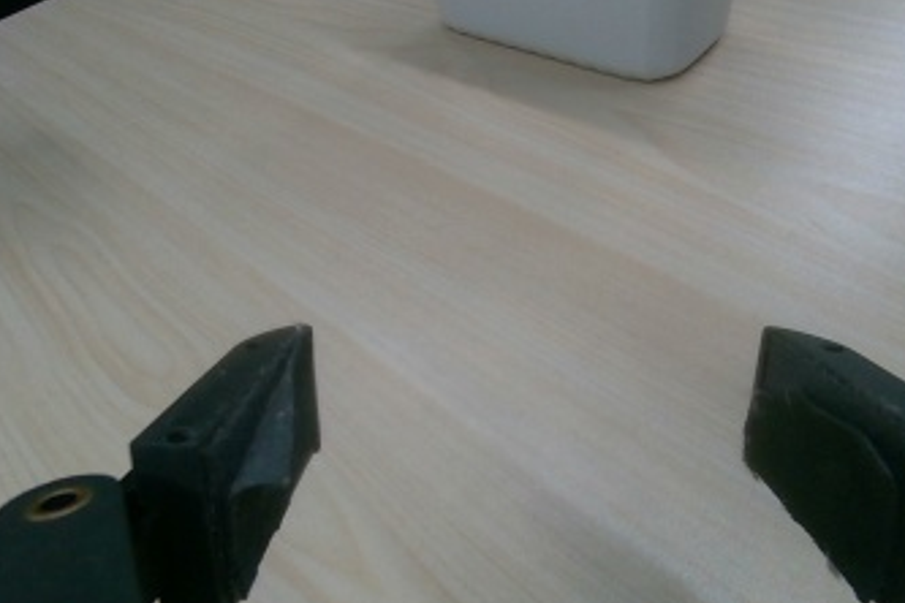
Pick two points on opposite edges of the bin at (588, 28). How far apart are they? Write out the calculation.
Physical size ≈ 11.7 cm
Opposite edges: (476, 36), (721, 36)
Size in pixels = 721 − 476 = 245 px
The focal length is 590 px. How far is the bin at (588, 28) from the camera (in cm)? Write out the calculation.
Distance from the camera = focal length × physical size / size in pixels = 590 × 11.7 / 245 = 28.2 cm
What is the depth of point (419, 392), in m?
0.18
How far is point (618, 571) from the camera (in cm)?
14.2
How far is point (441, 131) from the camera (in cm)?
26.2
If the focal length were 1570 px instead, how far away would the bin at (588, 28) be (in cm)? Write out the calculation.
Distance from the camera = focal length × physical size / size in pixels = 1570 × 11.7 / 245 = 75.0 cm
